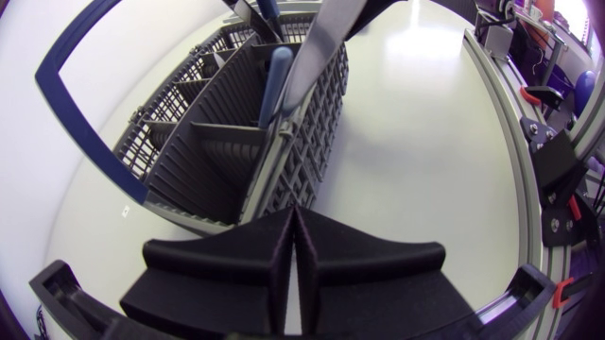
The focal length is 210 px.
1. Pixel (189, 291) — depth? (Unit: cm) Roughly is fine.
3
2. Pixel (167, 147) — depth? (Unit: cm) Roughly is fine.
13
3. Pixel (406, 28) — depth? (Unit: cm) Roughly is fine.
37
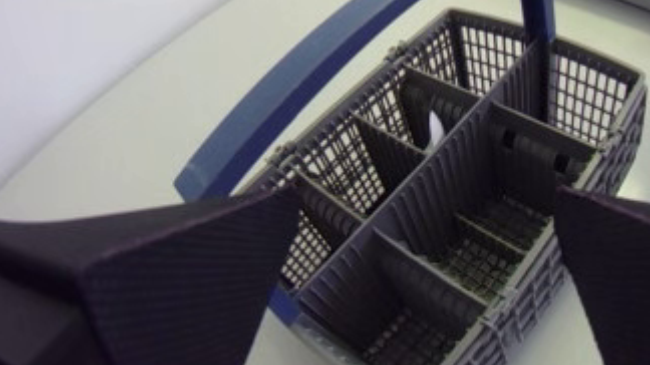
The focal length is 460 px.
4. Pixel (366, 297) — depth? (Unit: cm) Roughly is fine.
25
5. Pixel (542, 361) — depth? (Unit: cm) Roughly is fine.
25
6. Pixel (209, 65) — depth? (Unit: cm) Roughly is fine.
58
